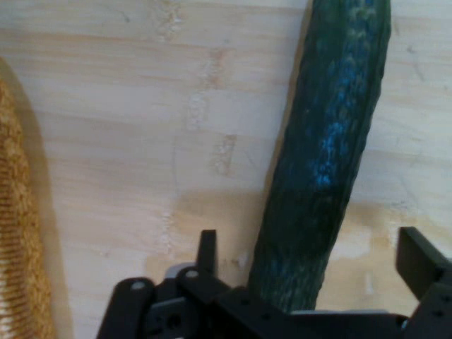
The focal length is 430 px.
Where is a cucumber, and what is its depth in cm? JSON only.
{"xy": [337, 88], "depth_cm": 19.7}
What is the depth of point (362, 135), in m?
0.202
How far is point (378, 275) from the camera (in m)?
0.223
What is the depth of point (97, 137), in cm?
25.3
